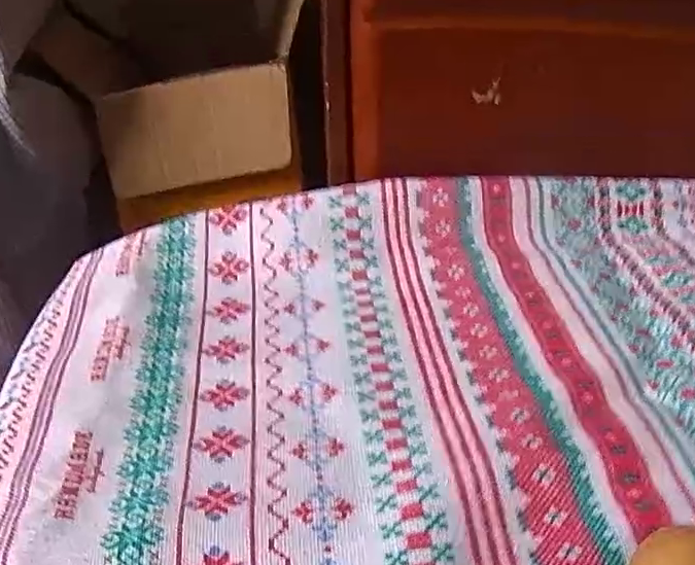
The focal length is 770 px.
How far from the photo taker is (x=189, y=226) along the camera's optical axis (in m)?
0.364

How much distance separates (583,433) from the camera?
241 mm

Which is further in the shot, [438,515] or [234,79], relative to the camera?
[234,79]

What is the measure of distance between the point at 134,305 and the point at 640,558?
0.234 meters

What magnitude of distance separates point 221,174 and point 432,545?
1.123ft

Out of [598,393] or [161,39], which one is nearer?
[598,393]

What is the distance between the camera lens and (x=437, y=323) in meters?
0.310

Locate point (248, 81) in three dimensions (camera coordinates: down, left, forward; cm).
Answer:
(-12.9, 6.5, 47.8)

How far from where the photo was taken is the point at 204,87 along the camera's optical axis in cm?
47.8

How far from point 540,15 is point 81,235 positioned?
0.321 metres

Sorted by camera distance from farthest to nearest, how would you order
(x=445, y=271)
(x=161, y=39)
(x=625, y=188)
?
(x=161, y=39) → (x=625, y=188) → (x=445, y=271)

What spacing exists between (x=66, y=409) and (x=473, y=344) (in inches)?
6.18

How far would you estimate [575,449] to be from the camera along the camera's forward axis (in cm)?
23.3

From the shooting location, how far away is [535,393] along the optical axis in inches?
10.28

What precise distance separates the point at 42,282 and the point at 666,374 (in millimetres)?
385

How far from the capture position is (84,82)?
0.502 m

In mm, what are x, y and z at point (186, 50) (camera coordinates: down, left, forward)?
(-234, 164, 737)

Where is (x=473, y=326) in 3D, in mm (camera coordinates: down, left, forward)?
(18, -50, 306)

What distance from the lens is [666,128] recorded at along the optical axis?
371 millimetres

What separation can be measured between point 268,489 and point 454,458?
5.9 cm

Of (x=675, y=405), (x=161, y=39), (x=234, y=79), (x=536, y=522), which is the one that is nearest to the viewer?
(x=536, y=522)

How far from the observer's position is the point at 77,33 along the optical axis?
2.052ft

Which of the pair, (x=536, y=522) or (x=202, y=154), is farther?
(x=202, y=154)
